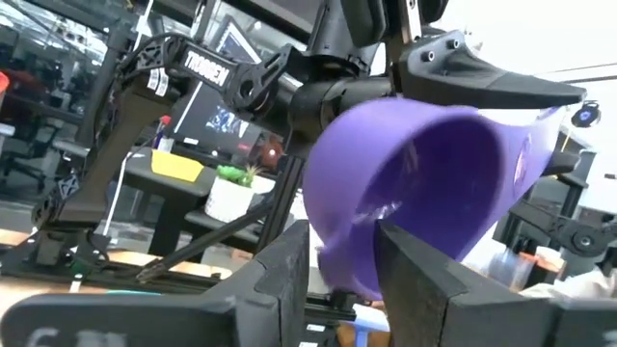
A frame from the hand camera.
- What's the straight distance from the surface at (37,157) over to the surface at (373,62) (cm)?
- 334.3 cm
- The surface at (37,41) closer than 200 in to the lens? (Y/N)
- Y
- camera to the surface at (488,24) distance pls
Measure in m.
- 2.824 m
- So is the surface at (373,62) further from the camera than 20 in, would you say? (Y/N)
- N
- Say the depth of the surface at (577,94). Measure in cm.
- 13.6 cm
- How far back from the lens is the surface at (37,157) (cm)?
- 262.1 cm
